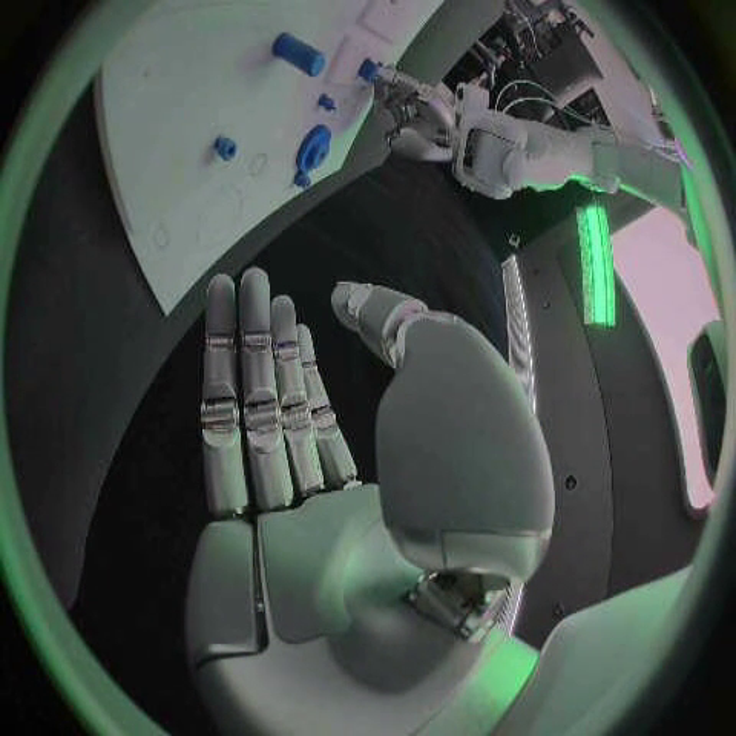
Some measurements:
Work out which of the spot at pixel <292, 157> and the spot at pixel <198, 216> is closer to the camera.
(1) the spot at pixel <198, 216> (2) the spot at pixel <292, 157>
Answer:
1
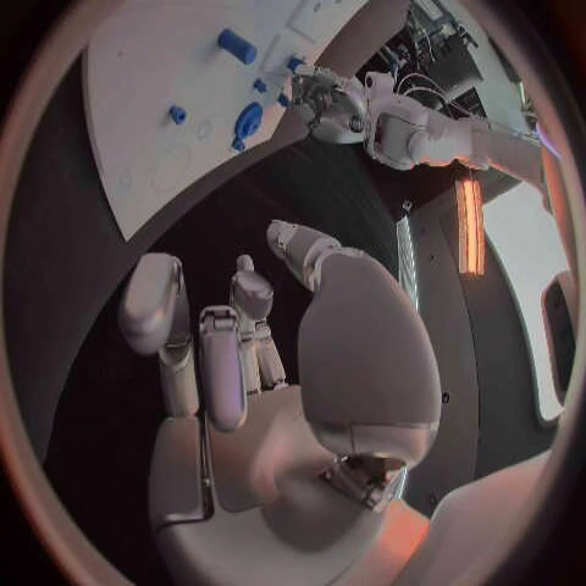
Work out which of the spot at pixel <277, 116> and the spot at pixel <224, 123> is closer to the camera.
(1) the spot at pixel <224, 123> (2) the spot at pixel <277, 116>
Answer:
1
